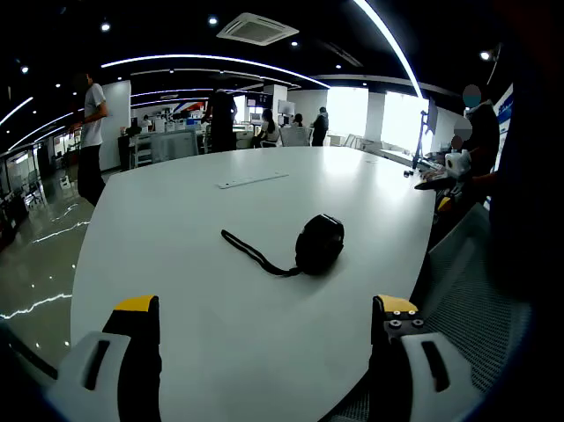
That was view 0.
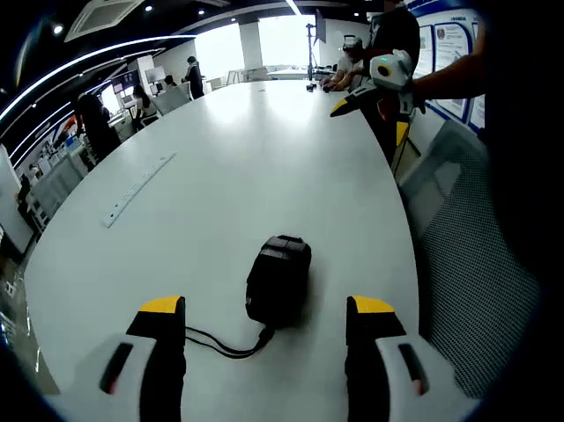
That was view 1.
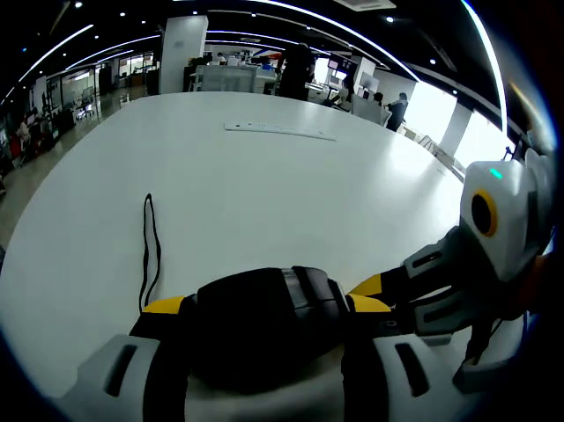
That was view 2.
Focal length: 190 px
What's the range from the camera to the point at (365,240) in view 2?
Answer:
21.1 cm
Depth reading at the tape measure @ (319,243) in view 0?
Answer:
27.1 cm
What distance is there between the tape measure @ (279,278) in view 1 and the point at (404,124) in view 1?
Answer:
29.8 cm
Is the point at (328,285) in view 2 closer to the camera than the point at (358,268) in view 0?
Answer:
Yes
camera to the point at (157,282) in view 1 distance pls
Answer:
21.3 cm
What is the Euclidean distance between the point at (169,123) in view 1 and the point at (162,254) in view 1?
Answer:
83.0 cm
